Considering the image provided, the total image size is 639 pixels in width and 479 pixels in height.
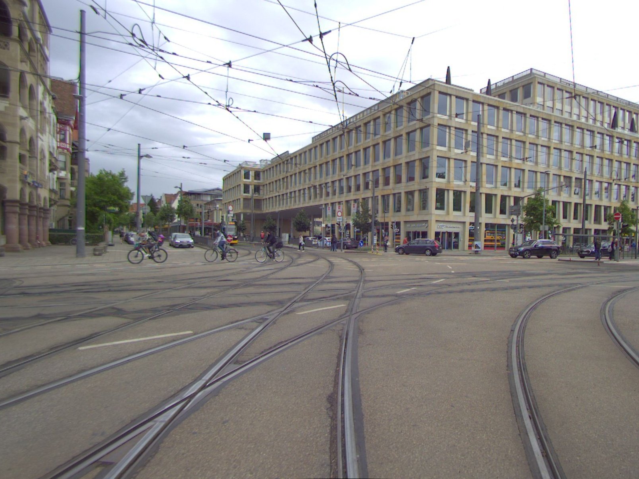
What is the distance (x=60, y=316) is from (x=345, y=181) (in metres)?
60.6

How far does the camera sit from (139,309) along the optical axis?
7.98 meters

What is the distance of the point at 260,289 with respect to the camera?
10.6 m

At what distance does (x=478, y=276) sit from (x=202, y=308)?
11131mm

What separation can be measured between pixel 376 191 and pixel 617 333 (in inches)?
2024

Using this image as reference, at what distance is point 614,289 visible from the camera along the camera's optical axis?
11.8 metres

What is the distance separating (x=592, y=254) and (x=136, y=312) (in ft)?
117

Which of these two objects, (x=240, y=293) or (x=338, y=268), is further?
(x=338, y=268)

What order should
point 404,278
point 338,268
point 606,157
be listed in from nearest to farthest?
point 404,278, point 338,268, point 606,157

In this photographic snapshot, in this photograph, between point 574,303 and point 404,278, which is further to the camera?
point 404,278

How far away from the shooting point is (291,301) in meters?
8.99

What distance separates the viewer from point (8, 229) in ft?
83.9

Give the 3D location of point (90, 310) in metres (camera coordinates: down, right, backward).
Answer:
(1.30, -4.33, -7.78)

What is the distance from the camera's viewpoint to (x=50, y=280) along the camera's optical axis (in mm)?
12181

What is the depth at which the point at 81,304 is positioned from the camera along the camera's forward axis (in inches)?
331

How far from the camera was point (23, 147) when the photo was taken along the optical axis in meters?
28.0

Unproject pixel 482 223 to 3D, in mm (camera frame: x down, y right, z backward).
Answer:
(-2049, 21222, -49792)

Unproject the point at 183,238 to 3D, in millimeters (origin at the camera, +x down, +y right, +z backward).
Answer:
(-57, -13783, -41196)

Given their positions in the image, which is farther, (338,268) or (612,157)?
(612,157)

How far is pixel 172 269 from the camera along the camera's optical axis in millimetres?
15871

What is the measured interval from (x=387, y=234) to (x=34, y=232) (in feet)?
126

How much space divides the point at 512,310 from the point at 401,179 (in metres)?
44.7

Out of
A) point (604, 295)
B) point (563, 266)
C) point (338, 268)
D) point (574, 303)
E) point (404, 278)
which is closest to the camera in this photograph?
point (574, 303)
